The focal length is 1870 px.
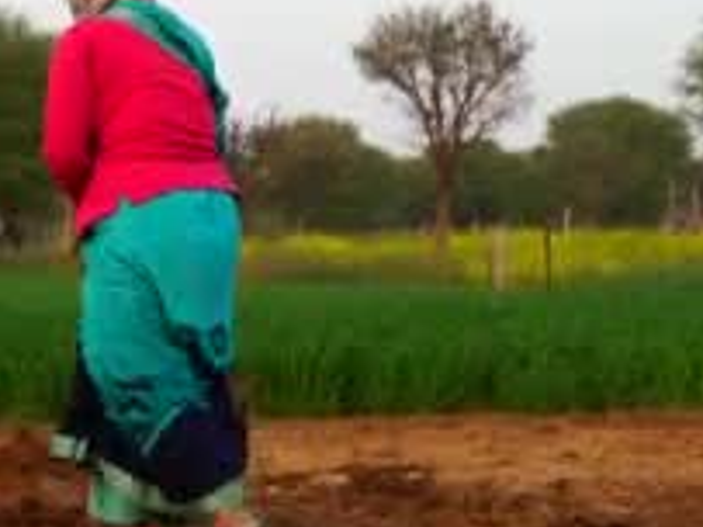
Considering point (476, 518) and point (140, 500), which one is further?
point (476, 518)

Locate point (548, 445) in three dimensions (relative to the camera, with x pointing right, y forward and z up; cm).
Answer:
(92, 899, -86)

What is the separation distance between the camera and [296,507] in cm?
631

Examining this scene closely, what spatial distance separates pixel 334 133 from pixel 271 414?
6672cm

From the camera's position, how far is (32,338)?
38.4 ft

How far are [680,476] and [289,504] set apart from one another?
80.2 inches

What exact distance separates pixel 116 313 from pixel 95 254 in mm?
180

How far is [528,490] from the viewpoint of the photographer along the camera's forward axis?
7.14 m

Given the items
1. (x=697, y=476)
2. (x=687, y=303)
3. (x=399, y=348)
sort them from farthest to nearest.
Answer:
(x=687, y=303) > (x=399, y=348) > (x=697, y=476)

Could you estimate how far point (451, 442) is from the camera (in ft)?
29.8

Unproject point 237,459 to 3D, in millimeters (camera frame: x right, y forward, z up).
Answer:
(-304, 4956, -518)

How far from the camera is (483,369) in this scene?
10885mm

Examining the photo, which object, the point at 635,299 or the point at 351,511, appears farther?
the point at 635,299

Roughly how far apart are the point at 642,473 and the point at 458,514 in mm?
1803

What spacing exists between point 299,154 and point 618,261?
35.5 meters

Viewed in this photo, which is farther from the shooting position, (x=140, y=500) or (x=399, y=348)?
(x=399, y=348)

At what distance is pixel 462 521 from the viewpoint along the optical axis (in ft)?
20.1

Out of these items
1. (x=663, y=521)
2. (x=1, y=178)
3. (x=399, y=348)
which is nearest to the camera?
(x=663, y=521)

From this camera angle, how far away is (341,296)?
23629 mm

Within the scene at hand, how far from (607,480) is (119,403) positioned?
10.4 ft

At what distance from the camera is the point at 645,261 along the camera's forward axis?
131 feet

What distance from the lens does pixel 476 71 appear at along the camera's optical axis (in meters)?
52.4

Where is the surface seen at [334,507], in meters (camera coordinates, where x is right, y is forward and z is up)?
(-0.06, 6.40, -0.83)
